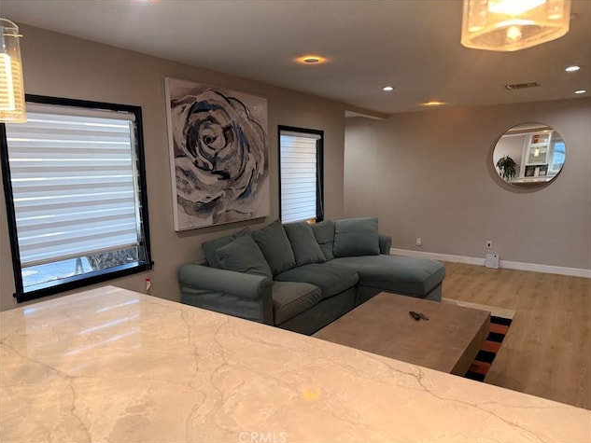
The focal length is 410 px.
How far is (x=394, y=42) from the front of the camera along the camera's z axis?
8.92 ft

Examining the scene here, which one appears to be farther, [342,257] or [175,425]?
[342,257]

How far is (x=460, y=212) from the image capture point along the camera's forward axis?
6.20 m

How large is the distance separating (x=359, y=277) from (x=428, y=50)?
2.08 metres

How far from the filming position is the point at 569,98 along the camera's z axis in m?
5.22

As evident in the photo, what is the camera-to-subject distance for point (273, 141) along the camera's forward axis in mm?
4306

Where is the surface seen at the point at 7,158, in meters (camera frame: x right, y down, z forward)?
(-1.61, -0.36, 2.30)

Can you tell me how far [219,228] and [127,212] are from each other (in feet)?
3.14

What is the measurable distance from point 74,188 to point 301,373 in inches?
88.1

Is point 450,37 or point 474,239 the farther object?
point 474,239

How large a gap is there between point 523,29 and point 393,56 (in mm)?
1952

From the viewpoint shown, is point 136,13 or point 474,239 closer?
point 136,13

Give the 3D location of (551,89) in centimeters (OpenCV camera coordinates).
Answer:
(281, -146, 451)

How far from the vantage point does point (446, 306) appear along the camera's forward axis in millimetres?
3111

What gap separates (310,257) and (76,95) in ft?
8.30

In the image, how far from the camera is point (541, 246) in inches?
223

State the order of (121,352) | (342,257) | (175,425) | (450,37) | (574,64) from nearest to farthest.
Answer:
1. (175,425)
2. (121,352)
3. (450,37)
4. (574,64)
5. (342,257)

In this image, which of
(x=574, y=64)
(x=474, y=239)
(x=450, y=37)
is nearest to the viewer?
(x=450, y=37)

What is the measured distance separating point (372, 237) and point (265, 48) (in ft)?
8.32

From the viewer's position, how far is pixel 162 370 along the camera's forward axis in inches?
42.7

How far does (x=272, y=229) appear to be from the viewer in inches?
157

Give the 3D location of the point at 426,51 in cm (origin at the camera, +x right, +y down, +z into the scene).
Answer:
(94, -122, 294)

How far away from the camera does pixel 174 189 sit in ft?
10.7
